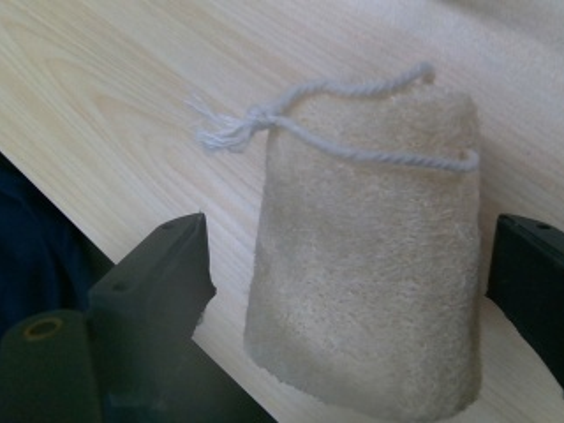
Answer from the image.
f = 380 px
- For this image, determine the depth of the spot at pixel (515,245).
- 8.1 centimetres.
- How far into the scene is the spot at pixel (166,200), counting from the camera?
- The spot at pixel (166,200) sits about 19.0 centimetres away.
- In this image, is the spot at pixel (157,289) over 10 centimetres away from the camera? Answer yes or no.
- No
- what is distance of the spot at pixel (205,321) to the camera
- Around 19.0 centimetres.
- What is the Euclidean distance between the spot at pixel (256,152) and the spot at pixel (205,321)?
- Approximately 8.7 centimetres.
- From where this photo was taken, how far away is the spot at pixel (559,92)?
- Roughly 11.0 centimetres from the viewpoint.
